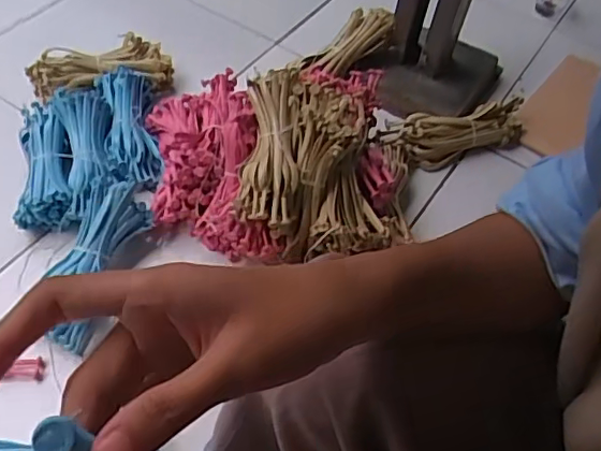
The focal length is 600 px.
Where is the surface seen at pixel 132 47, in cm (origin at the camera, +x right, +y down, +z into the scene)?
(-26.5, -28.0, 94.6)

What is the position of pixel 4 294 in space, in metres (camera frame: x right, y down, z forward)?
(-0.375, 0.088, 0.760)

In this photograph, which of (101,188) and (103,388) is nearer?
(103,388)

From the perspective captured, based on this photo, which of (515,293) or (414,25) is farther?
(414,25)

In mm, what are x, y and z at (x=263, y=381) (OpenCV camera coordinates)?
(-13, 54, 208)

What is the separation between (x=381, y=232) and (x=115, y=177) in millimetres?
367

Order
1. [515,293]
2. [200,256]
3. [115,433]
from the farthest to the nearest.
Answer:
1. [200,256]
2. [515,293]
3. [115,433]

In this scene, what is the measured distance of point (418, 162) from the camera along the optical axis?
900 millimetres

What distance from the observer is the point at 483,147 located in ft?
3.02

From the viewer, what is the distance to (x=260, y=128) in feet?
2.43

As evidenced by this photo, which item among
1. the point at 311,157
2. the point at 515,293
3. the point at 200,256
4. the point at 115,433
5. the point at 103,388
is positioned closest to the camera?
the point at 115,433

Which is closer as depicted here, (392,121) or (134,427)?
(134,427)

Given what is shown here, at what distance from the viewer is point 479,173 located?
35.48 inches

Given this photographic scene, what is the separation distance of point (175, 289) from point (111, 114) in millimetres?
738

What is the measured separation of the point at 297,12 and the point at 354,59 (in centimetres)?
82.8

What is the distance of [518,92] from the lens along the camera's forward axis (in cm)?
103.1

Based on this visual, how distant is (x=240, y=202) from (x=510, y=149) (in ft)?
1.53

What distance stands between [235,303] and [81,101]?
0.73 meters

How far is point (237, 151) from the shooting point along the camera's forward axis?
0.75 metres

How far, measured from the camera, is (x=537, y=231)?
0.34 m

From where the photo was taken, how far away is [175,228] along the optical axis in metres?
0.84

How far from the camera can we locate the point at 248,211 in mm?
711

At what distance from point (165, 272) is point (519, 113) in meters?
0.86
